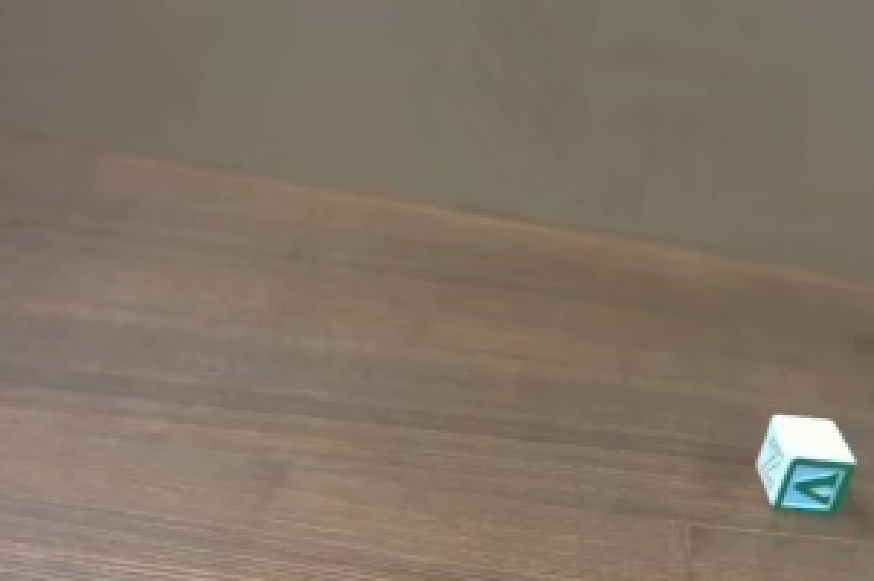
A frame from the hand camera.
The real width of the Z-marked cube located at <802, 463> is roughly 4 centimeters.
